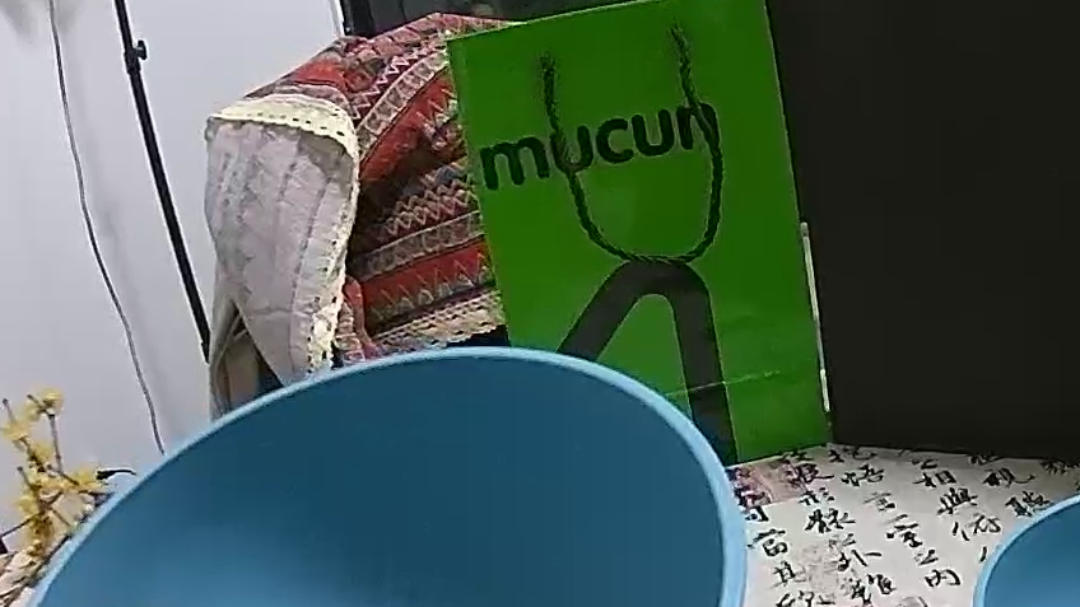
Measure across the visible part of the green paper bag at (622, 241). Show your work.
Actual size ≈ 17.3 cm
Opposite edges: (491, 263), (797, 213)
Apparent size = sqrt((797 - 491)^2 + (263 - 213)^2) = 310 px
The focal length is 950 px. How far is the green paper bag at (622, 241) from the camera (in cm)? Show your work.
Depth = focal length * actual size / apparent size = 950 * 17.3 / 310 = 53.0 cm
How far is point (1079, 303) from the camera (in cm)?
46.8
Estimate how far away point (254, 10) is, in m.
1.62
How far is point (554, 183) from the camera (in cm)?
49.8
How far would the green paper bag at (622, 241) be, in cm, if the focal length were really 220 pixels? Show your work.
Depth = focal length * actual size / apparent size = 220 * 17.3 / 310 = 12.3 cm
